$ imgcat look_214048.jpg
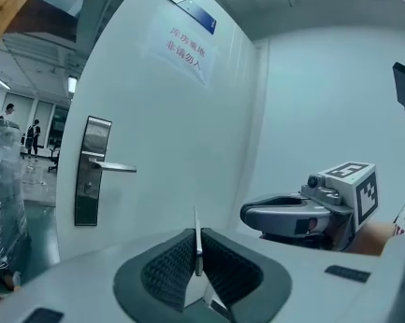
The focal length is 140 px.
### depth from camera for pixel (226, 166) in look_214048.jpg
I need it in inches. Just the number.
30.7

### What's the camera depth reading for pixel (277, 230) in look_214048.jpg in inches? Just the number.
5.5

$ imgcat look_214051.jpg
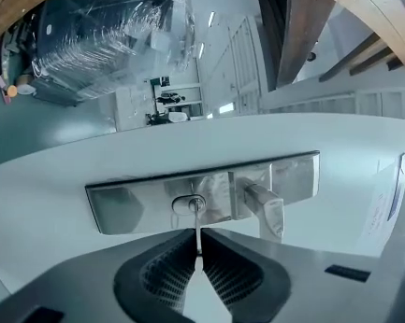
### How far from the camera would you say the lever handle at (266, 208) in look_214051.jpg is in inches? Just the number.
5.6

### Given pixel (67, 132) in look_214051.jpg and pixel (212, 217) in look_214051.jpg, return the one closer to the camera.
pixel (212, 217) in look_214051.jpg

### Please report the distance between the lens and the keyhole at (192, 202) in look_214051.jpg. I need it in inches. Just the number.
6.5

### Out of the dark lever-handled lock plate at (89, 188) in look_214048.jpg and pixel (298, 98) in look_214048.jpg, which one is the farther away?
pixel (298, 98) in look_214048.jpg

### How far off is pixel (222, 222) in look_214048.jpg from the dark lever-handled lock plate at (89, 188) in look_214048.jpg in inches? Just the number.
28.7

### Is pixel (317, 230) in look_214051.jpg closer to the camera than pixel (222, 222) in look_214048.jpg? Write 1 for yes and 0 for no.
1

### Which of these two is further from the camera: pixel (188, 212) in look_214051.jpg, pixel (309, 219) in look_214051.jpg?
pixel (309, 219) in look_214051.jpg

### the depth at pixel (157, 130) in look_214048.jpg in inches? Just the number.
19.3

